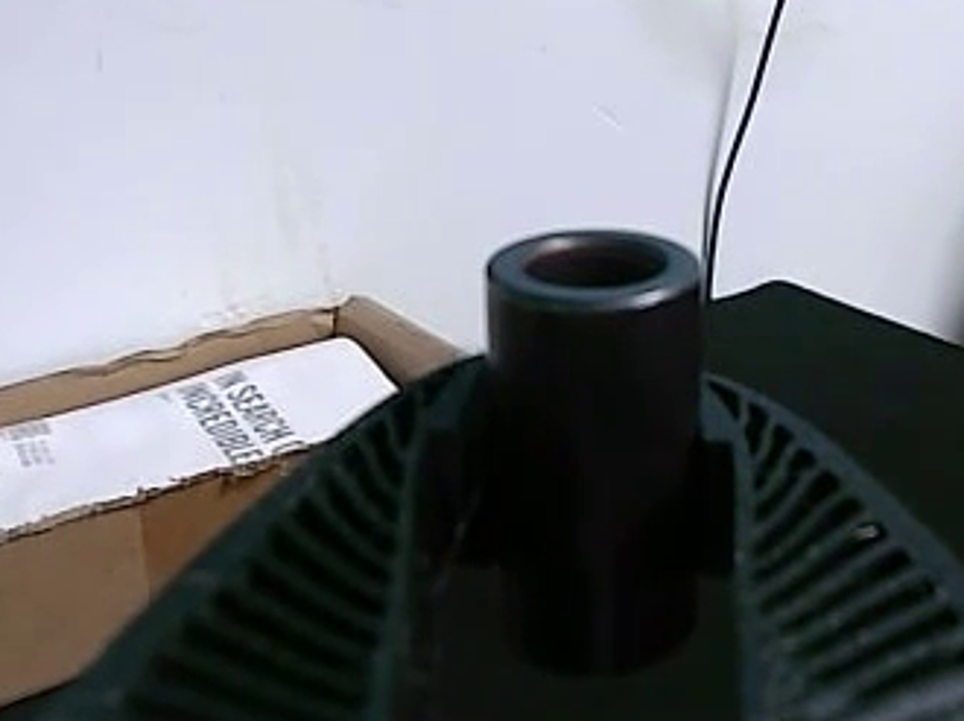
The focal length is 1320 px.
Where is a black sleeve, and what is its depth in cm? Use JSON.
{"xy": [591, 369], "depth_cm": 11.5}
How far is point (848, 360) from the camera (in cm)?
59.9
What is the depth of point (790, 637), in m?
0.094
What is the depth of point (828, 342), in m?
0.620
